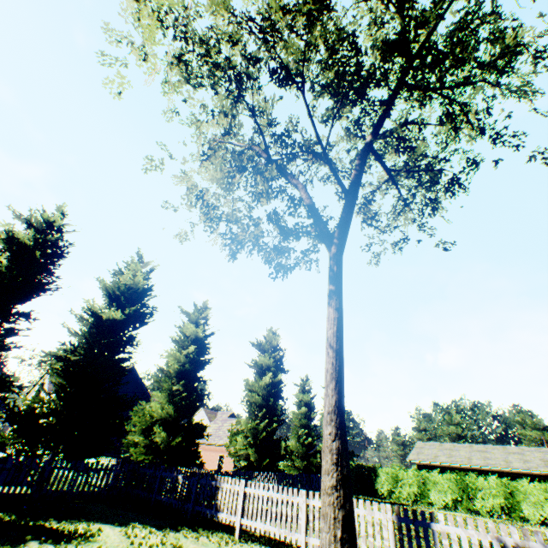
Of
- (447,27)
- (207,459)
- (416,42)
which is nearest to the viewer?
(447,27)

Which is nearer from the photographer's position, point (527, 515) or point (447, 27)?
point (447, 27)

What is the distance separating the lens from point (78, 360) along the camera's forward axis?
13.8 meters

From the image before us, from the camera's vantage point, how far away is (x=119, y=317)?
14.5m

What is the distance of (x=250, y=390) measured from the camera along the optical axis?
26.2 metres

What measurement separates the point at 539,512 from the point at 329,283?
28.2 meters

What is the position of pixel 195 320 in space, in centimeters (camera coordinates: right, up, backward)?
(-624, -371, -2181)

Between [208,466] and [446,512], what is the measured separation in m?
31.8

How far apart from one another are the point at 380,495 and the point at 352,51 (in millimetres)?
36054

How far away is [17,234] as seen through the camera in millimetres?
12828

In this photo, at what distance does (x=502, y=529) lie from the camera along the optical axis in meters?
5.66

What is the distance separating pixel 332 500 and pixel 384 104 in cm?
1343

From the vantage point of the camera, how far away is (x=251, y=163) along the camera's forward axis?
13.9 meters

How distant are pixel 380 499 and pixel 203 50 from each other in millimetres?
37222

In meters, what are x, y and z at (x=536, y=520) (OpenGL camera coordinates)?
(19.86, -18.63, -20.73)

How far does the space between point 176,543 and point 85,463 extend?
638 cm

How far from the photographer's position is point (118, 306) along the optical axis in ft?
50.6

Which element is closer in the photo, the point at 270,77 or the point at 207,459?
the point at 270,77

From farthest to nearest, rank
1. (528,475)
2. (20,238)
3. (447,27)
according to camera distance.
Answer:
(528,475), (20,238), (447,27)

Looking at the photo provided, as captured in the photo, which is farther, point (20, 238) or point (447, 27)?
point (20, 238)

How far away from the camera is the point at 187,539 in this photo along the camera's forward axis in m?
8.00

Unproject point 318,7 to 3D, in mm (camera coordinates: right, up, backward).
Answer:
(1466, 8700, -8938)

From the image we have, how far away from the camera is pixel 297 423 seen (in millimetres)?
29594
